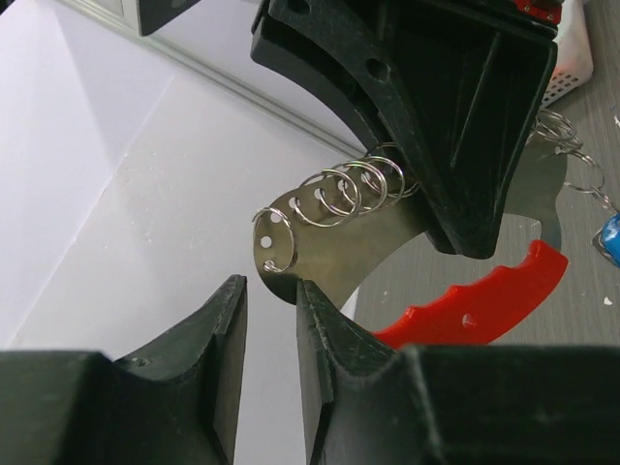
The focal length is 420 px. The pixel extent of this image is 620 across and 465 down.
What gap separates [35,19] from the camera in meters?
0.85

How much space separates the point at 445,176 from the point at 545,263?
76mm

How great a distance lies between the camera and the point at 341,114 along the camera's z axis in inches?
6.93

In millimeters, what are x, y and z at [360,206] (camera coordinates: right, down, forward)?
(18, -9, 156)

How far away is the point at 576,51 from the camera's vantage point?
0.58m

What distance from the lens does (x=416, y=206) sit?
16.7 cm

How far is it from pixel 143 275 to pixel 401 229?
27.72 inches

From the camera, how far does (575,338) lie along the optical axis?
1.520 ft

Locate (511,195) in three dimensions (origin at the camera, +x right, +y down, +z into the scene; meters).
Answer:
(0.086, -0.016, 0.187)

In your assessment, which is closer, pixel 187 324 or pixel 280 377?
pixel 187 324

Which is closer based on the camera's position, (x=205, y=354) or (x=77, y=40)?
(x=205, y=354)

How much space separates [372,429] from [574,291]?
527 mm

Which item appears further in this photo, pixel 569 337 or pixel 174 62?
pixel 174 62

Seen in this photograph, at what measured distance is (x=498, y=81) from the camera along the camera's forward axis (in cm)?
15.4

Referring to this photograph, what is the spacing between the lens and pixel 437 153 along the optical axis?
0.492 feet

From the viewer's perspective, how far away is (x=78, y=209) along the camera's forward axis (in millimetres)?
756

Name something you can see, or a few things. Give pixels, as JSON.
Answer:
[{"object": "keyring", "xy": [331, 208]}]

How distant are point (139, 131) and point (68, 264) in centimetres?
32.5
